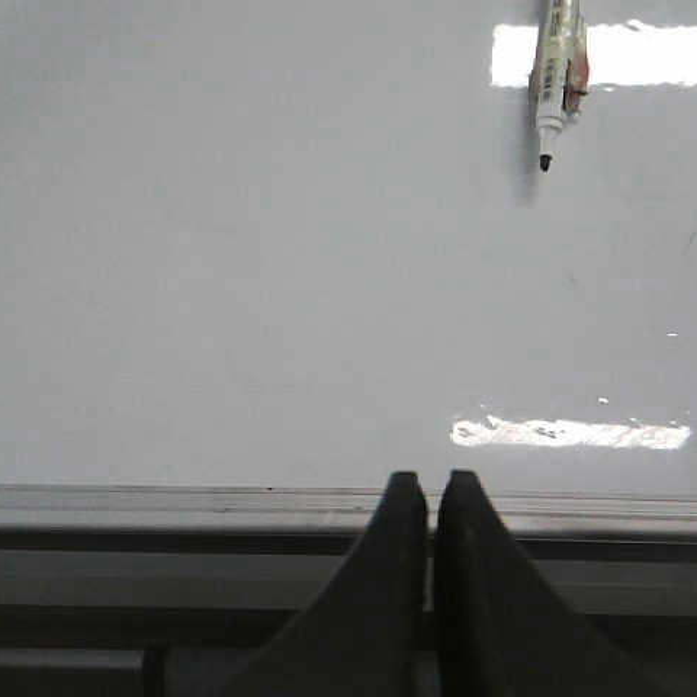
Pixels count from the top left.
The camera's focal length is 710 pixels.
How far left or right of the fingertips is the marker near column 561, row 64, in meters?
0.067 m to the right, roughly.
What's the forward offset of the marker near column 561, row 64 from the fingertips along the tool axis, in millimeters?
Still 283 mm.
